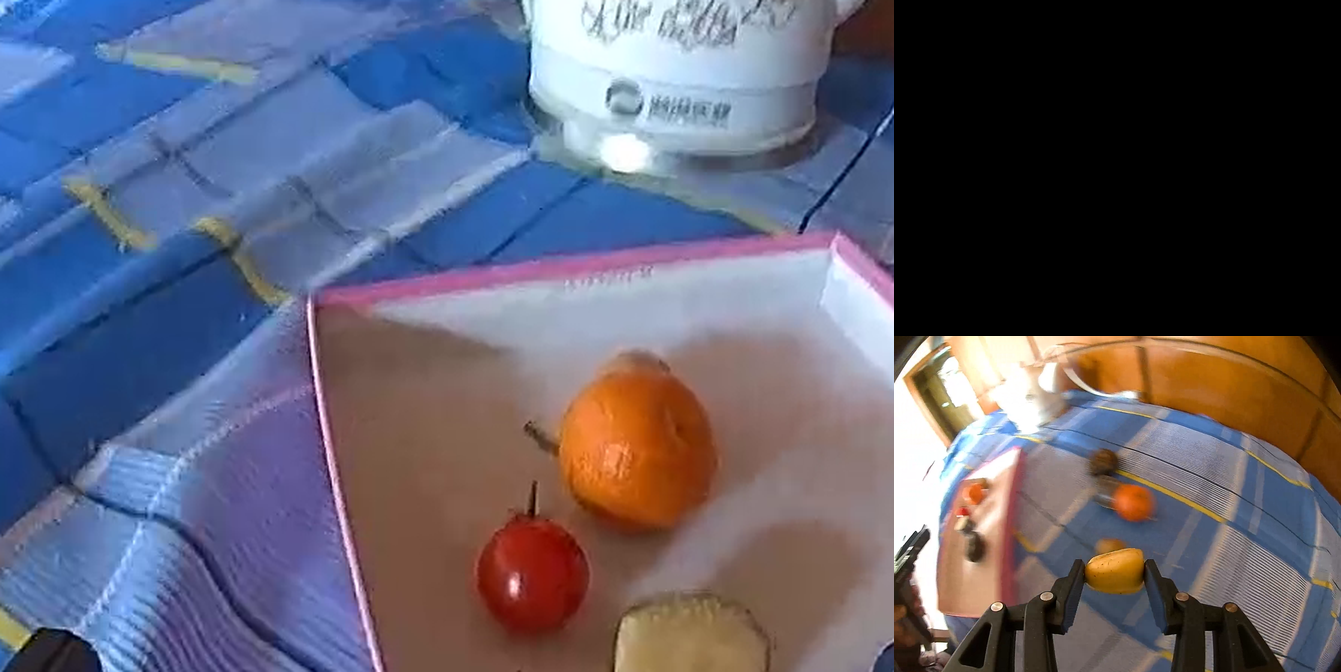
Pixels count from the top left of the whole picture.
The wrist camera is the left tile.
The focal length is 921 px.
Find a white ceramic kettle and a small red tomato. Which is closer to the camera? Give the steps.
White ceramic kettle: at (680, 2), depth ≈ 36.2 cm
Small red tomato: at (534, 578), depth ≈ 19.9 cm
Comparison: 19.9 < 36.2
Answer: small red tomato
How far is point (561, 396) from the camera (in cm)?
27.8
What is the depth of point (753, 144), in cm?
40.4
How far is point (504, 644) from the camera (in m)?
0.208
